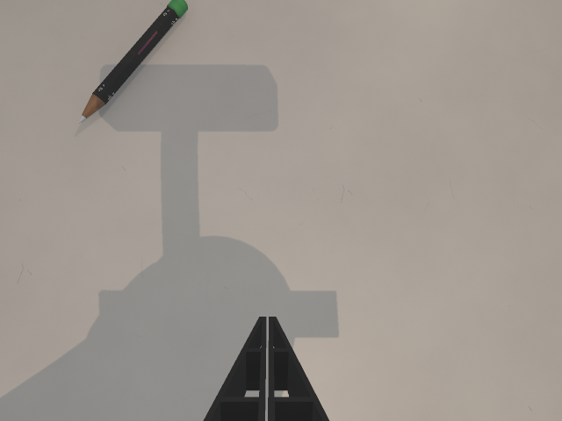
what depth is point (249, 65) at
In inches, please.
Somewhere near 9.9 in.

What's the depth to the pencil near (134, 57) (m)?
Around 0.240 m.

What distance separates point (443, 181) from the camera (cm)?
24.1 cm, roughly.

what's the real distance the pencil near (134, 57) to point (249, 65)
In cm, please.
Roughly 7.0 cm.

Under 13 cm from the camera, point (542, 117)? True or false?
False.

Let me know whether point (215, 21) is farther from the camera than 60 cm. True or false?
False.

